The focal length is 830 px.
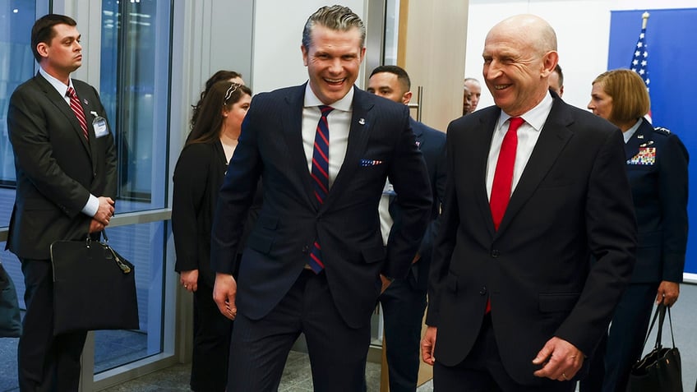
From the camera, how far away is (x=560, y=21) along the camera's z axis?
891 cm

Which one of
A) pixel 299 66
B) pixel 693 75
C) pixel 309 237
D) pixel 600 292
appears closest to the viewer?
pixel 600 292

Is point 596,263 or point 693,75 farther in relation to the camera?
point 693,75

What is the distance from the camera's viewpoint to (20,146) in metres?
3.41

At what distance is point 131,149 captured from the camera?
14.7ft

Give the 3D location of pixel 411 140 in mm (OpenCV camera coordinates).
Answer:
(192, -170, 2525)

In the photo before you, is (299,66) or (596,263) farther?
(299,66)

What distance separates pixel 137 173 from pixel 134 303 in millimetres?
1053

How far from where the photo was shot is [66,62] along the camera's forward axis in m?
3.53

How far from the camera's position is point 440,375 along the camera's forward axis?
2230mm

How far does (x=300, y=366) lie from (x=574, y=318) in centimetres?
312

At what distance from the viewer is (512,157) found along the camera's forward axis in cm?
214

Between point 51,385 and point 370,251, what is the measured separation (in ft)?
6.07

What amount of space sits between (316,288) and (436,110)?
2.26m

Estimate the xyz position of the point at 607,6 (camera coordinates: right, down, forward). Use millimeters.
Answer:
(2754, -2007, 8797)

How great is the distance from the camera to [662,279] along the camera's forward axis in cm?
346

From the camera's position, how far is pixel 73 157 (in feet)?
11.7

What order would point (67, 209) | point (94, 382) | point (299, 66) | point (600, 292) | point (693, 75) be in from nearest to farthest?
point (600, 292)
point (67, 209)
point (94, 382)
point (299, 66)
point (693, 75)

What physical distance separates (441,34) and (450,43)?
15 cm

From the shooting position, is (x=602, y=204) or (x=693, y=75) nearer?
(x=602, y=204)

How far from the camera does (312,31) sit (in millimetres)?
2391

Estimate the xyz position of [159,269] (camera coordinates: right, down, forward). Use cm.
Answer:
(-108, 42, 473)

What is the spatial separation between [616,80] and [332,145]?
1691 mm
